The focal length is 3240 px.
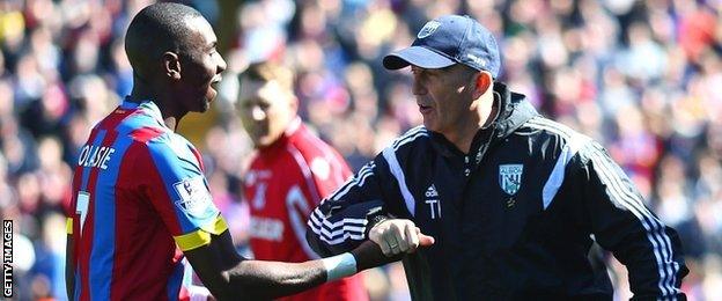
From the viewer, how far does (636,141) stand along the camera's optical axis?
37250 mm

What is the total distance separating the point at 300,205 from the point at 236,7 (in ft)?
83.8

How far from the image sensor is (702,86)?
132 feet

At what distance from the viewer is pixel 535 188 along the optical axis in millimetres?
12992

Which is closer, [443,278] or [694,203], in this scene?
[443,278]

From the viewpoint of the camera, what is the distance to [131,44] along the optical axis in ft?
40.5

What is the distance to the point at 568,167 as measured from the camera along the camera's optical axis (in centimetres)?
1288

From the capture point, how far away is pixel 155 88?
40.8ft

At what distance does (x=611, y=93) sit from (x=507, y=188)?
86.9 feet

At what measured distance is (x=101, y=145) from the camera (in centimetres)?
1224

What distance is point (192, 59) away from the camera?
1237 cm

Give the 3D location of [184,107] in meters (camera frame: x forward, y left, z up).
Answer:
(12.52, 0.68, 0.17)

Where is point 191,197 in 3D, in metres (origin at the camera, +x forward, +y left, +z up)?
(11.91, 0.62, -0.17)

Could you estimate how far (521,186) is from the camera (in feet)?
42.8

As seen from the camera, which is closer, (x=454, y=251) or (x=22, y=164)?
(x=454, y=251)

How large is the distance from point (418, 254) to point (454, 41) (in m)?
0.91

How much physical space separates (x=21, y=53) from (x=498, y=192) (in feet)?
70.6

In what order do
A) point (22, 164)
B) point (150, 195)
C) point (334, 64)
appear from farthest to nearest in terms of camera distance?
point (334, 64), point (22, 164), point (150, 195)

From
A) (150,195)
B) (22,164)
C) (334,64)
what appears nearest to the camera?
(150,195)

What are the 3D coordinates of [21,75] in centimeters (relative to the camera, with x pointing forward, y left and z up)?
(3347, 351, 77)

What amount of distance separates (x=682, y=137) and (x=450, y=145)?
80.3 feet

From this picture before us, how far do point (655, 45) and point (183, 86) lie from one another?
97.9 ft
